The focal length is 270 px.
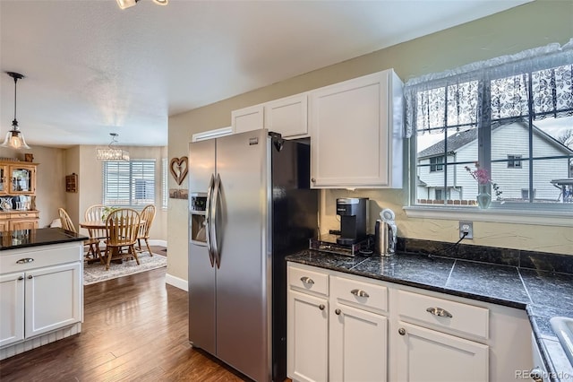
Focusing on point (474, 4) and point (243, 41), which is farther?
point (243, 41)

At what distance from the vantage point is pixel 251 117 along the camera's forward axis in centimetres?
245

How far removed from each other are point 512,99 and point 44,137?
736 centimetres

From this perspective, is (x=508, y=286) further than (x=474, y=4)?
No

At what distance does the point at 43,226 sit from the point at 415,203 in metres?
8.21

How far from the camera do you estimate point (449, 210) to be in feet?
5.94

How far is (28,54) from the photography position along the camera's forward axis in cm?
211

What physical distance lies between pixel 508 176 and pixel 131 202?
707cm

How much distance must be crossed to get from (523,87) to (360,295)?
5.00 feet

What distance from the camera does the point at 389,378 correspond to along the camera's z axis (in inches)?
56.5

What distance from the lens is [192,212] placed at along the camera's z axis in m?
2.28

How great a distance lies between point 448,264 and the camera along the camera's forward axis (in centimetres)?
167

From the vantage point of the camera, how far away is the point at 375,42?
2018mm

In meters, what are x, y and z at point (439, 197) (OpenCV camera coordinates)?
(1.08, 0.05, 1.92)

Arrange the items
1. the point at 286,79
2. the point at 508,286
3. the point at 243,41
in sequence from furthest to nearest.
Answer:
the point at 286,79 → the point at 243,41 → the point at 508,286

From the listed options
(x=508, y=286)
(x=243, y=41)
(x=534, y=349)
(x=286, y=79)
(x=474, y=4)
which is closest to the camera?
(x=534, y=349)

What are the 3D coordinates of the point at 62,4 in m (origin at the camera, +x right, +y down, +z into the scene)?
(-1.29, -1.07, 1.57)

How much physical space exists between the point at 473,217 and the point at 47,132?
21.5ft

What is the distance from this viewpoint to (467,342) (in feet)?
4.00

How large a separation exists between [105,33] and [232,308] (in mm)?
2105

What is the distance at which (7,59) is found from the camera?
2.19m

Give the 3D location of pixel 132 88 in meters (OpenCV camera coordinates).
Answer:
(-1.60, -1.07, 2.84)

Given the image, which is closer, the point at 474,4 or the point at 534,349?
the point at 534,349
